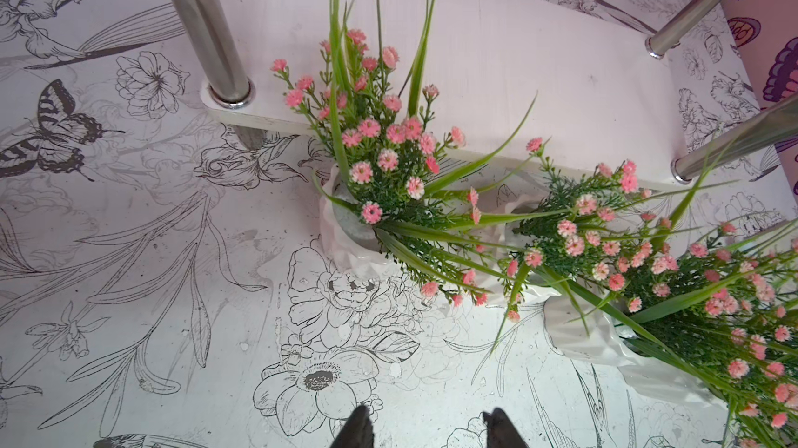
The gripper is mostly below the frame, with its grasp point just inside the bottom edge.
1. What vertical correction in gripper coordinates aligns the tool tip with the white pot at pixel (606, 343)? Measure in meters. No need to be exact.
0.11 m down
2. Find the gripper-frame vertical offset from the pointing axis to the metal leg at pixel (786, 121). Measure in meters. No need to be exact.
0.06 m up
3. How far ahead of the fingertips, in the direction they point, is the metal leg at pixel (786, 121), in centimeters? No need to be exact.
23 cm
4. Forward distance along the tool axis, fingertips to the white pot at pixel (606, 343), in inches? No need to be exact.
6 in
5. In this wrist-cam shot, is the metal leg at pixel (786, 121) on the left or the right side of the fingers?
Right
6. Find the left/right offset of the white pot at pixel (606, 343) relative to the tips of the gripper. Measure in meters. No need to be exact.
0.15 m right
